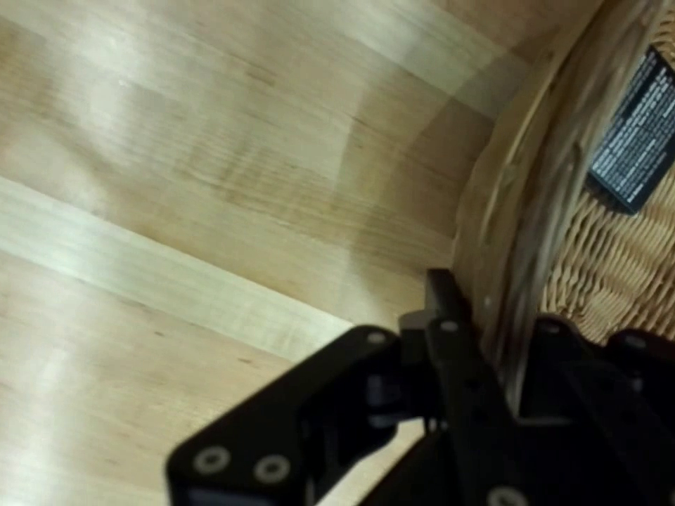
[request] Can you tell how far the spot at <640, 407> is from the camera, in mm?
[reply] ~88 millimeters
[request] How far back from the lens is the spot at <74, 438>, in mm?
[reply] ~229 millimeters
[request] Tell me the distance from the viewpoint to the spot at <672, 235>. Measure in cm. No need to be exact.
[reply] ~24 centimeters
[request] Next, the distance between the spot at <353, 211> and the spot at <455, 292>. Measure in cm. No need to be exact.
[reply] ~8 centimeters
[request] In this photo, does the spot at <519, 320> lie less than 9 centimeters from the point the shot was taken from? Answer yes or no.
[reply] No
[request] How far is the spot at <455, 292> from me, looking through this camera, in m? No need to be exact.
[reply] ~0.15 meters
